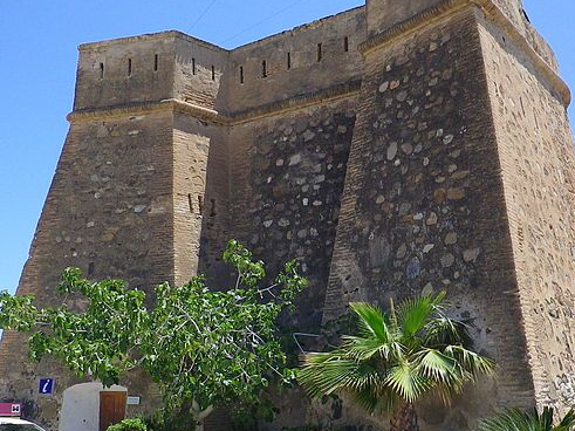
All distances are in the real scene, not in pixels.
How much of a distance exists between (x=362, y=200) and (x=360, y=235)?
0.74 meters

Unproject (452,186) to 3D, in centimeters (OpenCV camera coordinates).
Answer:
(292, -50, 1250)

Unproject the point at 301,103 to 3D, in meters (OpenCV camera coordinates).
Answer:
(0.34, -2.74, 17.38)

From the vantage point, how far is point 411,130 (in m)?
13.5

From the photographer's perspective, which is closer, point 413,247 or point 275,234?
point 413,247

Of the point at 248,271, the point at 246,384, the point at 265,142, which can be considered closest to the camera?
the point at 246,384

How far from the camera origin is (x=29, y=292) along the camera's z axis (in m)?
17.2

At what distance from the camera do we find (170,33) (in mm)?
17931

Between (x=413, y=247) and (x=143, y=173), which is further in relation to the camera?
(x=143, y=173)

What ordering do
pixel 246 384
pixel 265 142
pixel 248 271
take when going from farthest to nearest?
pixel 265 142 > pixel 248 271 > pixel 246 384

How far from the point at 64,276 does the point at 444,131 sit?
7801 millimetres

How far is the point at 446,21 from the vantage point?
13.7m

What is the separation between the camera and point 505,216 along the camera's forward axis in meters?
11.6

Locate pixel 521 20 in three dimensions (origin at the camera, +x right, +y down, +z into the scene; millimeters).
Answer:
(5068, -4217, 15423)

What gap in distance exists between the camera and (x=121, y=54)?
18407 millimetres

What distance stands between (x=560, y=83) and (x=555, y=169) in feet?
10.3

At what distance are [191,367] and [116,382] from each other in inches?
62.2

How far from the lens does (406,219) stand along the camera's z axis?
1299 cm

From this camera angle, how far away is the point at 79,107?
18.5m

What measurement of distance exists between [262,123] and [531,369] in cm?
984

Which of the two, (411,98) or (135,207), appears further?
(135,207)

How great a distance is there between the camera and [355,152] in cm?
1458

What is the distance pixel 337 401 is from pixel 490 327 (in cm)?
323
